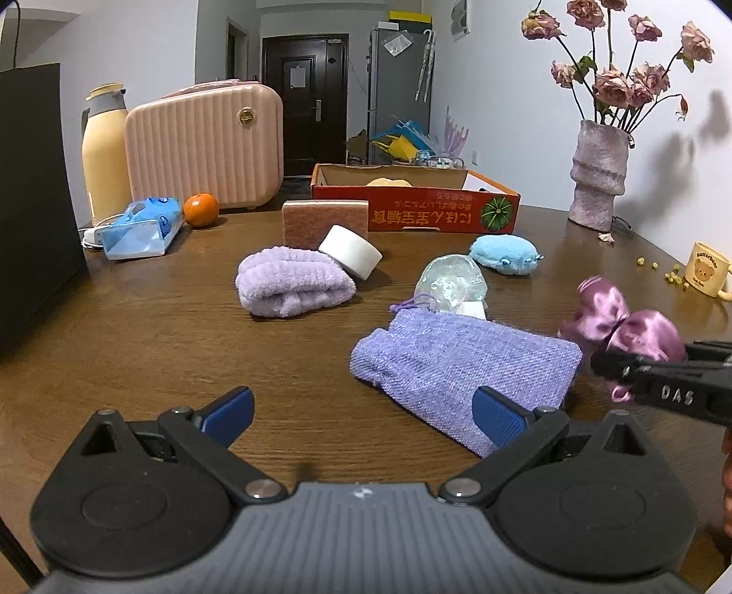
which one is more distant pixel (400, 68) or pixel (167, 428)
pixel (400, 68)
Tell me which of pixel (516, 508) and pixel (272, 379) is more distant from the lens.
pixel (272, 379)
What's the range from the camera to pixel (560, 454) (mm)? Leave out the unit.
81
